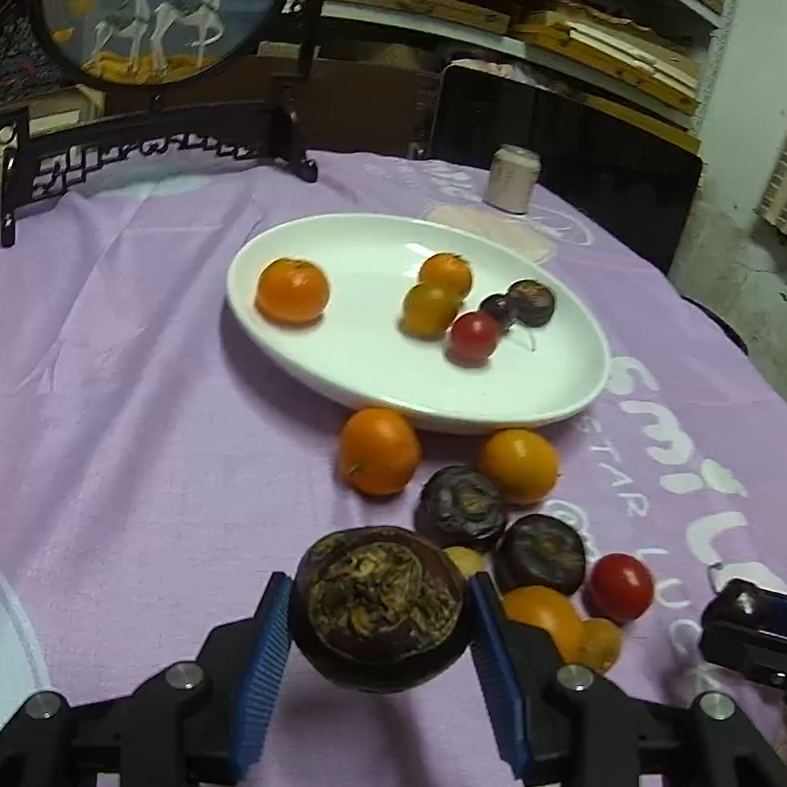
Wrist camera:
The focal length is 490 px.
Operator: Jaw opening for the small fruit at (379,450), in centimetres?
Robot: 3.6 centimetres.
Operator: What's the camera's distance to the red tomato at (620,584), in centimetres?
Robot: 18.9 centimetres.
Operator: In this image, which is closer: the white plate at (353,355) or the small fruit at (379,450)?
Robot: The small fruit.
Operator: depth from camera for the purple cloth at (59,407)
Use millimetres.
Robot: 221 millimetres.
